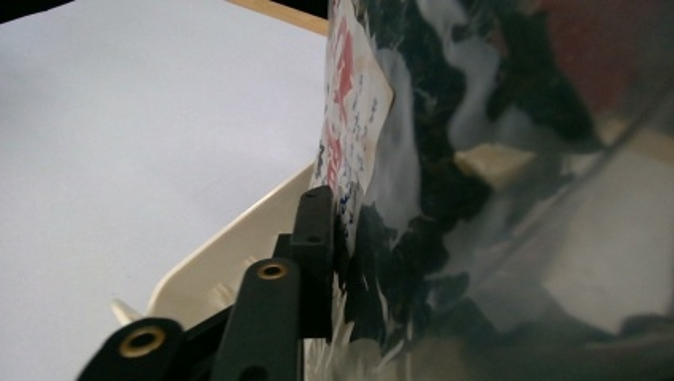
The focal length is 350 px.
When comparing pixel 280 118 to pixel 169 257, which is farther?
pixel 280 118

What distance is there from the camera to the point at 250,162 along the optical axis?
303 mm

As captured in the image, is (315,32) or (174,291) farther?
(315,32)

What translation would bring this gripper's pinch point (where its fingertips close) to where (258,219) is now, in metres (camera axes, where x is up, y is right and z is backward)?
(-0.011, -0.056, -0.097)

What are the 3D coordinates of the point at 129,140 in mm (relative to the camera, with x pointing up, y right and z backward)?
(47, -192, -319)

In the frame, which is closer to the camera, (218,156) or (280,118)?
(218,156)

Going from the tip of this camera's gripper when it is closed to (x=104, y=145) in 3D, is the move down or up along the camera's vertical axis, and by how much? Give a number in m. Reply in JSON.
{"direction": "up", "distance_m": 0.048}

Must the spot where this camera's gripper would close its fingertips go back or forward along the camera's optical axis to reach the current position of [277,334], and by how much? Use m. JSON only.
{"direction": "back", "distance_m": 0.054}

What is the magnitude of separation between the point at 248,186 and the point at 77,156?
162mm

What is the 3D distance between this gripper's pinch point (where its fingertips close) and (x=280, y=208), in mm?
118

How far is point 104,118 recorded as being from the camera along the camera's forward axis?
34.1 centimetres

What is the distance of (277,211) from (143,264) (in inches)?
4.06

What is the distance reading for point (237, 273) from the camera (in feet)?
0.715

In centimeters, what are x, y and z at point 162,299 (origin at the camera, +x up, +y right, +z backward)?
(-5.4, -8.5, -16.9)

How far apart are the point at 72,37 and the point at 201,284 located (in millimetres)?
450

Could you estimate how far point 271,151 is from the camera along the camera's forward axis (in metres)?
0.312

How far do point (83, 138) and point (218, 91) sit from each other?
0.135 meters

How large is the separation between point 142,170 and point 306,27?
11.97 inches

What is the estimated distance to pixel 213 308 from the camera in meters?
0.212

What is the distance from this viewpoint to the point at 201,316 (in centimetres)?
20.2

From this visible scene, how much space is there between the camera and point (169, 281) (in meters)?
0.172

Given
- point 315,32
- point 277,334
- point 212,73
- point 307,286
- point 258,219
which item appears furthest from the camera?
point 315,32

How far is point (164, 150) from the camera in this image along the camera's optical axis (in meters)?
0.311

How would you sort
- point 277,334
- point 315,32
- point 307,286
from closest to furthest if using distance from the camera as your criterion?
1. point 277,334
2. point 307,286
3. point 315,32

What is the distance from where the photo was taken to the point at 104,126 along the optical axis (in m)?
0.332

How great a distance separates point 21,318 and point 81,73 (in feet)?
0.968

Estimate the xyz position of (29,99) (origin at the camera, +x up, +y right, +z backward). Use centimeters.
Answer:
(9.6, -32.1, -35.9)
